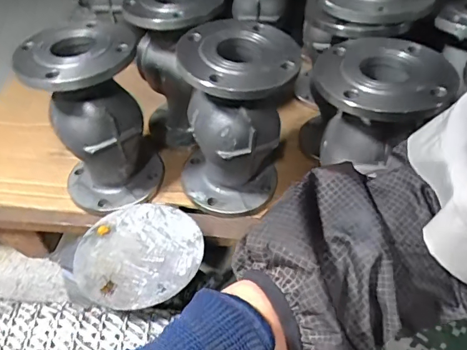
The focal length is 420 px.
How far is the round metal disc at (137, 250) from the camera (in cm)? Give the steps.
Edges: (73, 256), (203, 256)
Physical size ≈ 17.6 cm
Apparent size = 203 − 73 = 130 px
Depth = focal length × physical size ÷ apparent size = 420 × 17.6 ÷ 130 = 56.9 cm
